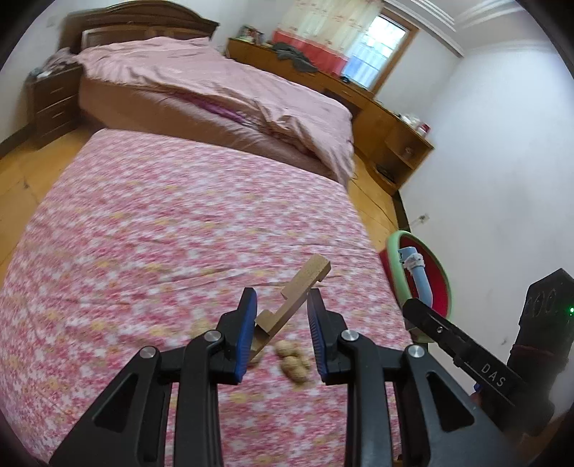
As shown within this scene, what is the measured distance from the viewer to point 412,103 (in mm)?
2416

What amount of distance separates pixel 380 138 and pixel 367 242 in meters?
2.726

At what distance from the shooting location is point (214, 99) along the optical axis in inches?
30.28

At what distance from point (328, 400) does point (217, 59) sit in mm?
2439

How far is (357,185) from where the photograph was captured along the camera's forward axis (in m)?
2.089

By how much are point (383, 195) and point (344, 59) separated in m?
2.121

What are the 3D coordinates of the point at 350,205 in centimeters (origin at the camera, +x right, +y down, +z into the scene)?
(14.5, -7.1, 46.6)

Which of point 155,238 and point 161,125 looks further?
point 161,125

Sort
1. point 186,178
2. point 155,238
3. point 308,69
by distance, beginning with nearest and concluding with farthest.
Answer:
point 155,238 → point 186,178 → point 308,69

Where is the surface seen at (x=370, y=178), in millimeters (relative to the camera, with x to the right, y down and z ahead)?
(1030, -703, 2425)

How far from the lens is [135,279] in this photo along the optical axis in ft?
0.601

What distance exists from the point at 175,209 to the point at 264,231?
0.124 meters

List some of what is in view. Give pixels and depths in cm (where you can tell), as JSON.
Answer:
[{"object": "blue tube", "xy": [420, 278], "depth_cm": 15.7}, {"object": "pink flowered cloth", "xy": [179, 252], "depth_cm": 22.6}, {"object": "peanuts", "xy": [292, 363], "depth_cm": 18.8}, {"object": "dark nightstand", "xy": [51, 104]}]

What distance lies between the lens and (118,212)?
8.48 inches

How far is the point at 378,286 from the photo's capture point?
0.328 metres

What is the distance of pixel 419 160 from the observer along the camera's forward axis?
203.9cm

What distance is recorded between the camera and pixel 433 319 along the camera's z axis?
126 mm

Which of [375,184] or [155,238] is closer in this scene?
[155,238]
